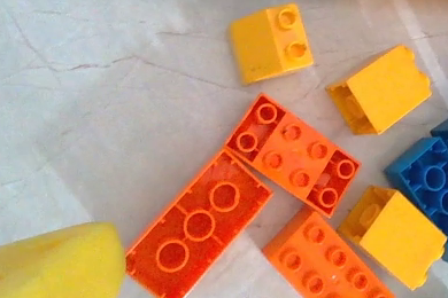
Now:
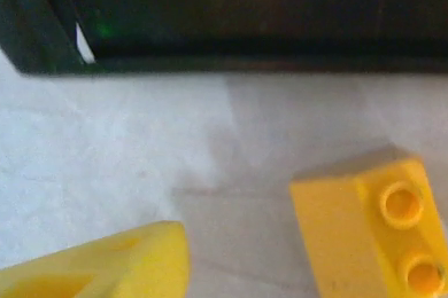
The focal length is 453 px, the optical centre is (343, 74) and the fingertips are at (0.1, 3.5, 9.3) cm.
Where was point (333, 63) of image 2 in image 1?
out of view
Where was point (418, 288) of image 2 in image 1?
[294, 56]
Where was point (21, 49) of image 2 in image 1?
out of view
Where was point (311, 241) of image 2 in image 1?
[240, 50]
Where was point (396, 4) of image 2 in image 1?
out of view
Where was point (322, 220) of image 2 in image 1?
[247, 35]
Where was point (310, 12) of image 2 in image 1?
out of view
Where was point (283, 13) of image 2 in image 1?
out of view
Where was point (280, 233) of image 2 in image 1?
[220, 58]
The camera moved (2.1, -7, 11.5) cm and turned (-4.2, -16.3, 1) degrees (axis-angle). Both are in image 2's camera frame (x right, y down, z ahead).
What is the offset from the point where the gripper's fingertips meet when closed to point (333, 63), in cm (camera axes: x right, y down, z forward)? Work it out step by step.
In image 1: out of view, so can't triangulate
Depth ~ 9.7 cm
Right of the camera = (x - centre x) * depth / focal length = (333 - 343) * 9.7 / 453 = -0.2 cm
Down from the camera = (y - centre y) * depth / focal length = (63 - 74) * 9.7 / 453 = -0.2 cm
Offset = (right, down, depth) - fingertips = (-0.2, -0.2, 9.7) - (0.1, 3.5, 9.3) = (-0.3, -3.7, 0.4) cm
Between the fingers? no
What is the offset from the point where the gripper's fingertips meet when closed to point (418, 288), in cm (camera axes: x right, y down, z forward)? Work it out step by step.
In image 1: (294, 56)
Lens distortion: small
Corrected for the turn = (294, 56) rotated by (4.2, 16.3, -1) degrees = (423, 22)
Disparity in y = 22 - 288 = -266 px
Pixels from centre = 22 - 74 = -52 px
Depth = (focal length * move down - pixels from centre * move ahead) / disparity = (453 * (-7) - (-52) * 11.5) / (-266) = (-3171 - (-598)) / (-266) = -2573 / (-266) = 9.7 cm
Right of the camera = (x - centre x) * depth / focal length = (418 - 343) * 9.7 / 453 = 1.6 cm
Down from the camera = (y - centre y) * depth / focal length = (288 - 74) * 9.7 / 453 = 4.6 cm
Offset = (right, down, depth) - fingertips = (1.6, 4.6, 9.7) - (0.1, 3.5, 9.3) = (1.5, 1.1, 0.4) cm
Between the fingers? maybe
